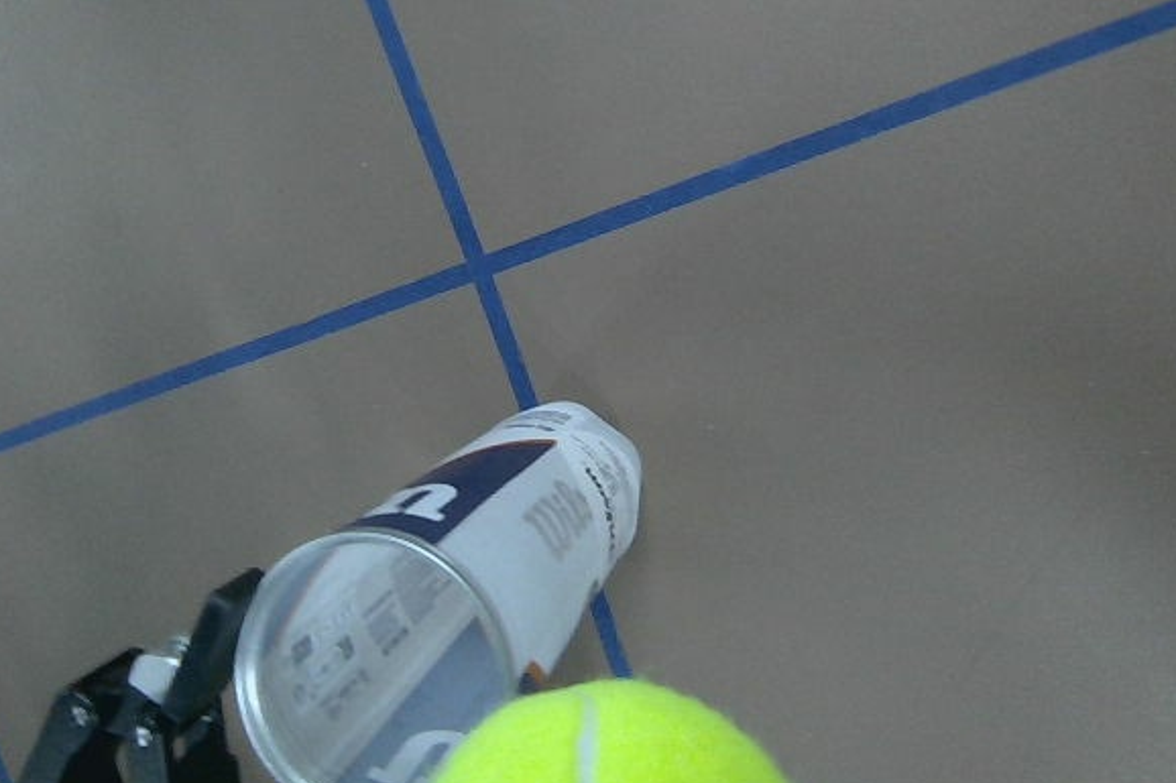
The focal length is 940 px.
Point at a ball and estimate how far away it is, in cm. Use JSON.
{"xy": [601, 761], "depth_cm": 13.1}
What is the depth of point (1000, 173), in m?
0.38
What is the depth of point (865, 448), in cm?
41.0
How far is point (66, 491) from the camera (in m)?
0.52
